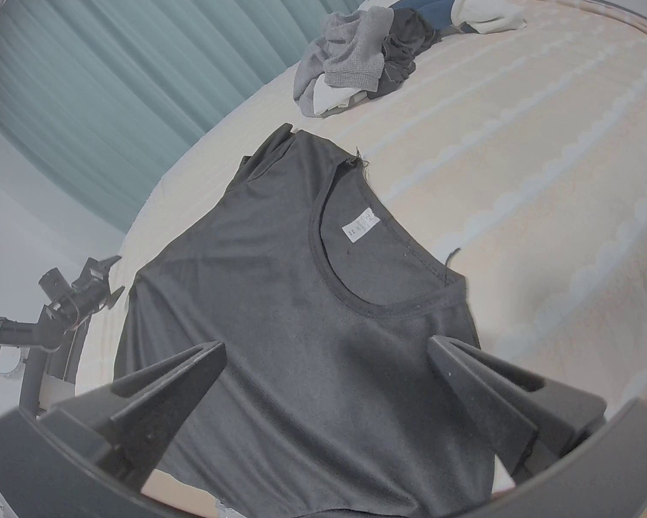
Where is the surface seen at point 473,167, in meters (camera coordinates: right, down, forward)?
(0.129, -0.075, 0.158)

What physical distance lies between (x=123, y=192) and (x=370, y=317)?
249.0cm

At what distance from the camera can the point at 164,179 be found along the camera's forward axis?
1133 mm

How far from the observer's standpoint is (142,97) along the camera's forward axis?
1028 mm

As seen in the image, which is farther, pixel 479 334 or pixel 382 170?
pixel 382 170

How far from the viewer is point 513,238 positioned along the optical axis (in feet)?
0.40

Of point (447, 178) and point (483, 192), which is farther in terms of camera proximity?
point (447, 178)

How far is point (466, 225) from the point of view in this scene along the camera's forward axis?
0.471 ft

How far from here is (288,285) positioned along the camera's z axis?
200 millimetres

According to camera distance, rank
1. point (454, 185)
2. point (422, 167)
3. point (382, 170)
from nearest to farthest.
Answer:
point (454, 185)
point (422, 167)
point (382, 170)

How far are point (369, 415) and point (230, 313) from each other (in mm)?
167

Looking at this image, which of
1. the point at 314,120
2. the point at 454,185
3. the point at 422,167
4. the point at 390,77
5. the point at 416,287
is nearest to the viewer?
the point at 416,287

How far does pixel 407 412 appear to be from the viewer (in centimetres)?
11.0

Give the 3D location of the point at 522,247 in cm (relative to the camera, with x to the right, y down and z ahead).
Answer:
(12.9, -0.4, 11.5)

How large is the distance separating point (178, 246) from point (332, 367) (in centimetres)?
39.1

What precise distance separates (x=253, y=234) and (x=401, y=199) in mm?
176

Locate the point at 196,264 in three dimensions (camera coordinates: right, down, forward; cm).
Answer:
(-19.5, 1.2, 31.5)

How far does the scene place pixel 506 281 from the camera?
11.4 centimetres

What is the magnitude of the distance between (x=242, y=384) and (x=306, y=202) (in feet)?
0.62

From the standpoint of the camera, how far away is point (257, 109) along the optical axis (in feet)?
2.19

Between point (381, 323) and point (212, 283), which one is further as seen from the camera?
point (212, 283)

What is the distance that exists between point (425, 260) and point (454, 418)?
9.9 centimetres

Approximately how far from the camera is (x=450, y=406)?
0.330 ft
